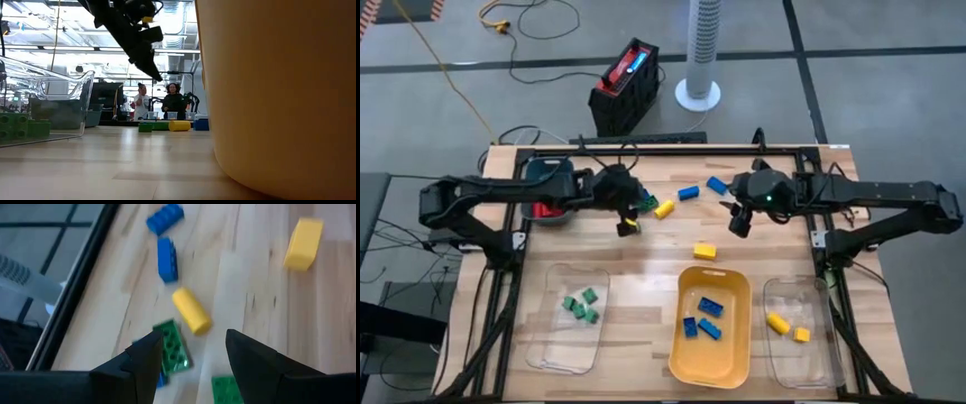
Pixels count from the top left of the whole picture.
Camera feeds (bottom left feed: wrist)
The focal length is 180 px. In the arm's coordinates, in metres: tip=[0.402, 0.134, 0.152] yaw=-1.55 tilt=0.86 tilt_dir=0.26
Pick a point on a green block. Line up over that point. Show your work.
Green block: pixel (174, 346)
Going straight down, the gripper lands at: (216, 369)
Gap right in the picture ≈ -0.049 m
Gap up in the picture ≈ 0.027 m
Picture right, in the arm's axes = (cos(yaw), sin(yaw)) = (cos(-1.55), sin(-1.55)) = (0.021, -1.000)
Picture up, in the arm's axes = (-sin(yaw), cos(yaw)) = (1.000, 0.021)
Move = gap right × picture right + gap up × picture up = -0.049 × (0.021, -1.000) + 0.027 × (1.000, 0.021) = (0.026, 0.050) m
Goal = tip + move = (0.402, 0.134) + (0.026, 0.050) = (0.428, 0.184) m
Length of the move = √(0.026² + 0.050²) = 0.056 m
Lined up to begin with (within 0.02 m)? 0.056 ≥ 0.02, so no
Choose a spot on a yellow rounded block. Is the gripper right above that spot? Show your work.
Yellow rounded block: pixel (191, 310)
Going straight down, the gripper lands at: (216, 369)
Gap right in the picture ≈ -0.024 m
Gap up in the picture ≈ 0.069 m
Picture right, in the arm's axes = (cos(yaw), sin(yaw)) = (cos(-1.55), sin(-1.55)) = (0.021, -1.000)
Picture up, in the arm's axes = (-sin(yaw), cos(yaw)) = (1.000, 0.021)
Move = gap right × picture right + gap up × picture up = -0.024 × (0.021, -1.000) + 0.069 × (1.000, 0.021) = (0.068, 0.025) m
Goal = tip + move = (0.402, 0.134) + (0.068, 0.025) = (0.470, 0.159) m
Length of the move = √(0.068² + 0.025²) = 0.072 m
Lined up (within 0.02 m)? 0.072 ≥ 0.02, so no
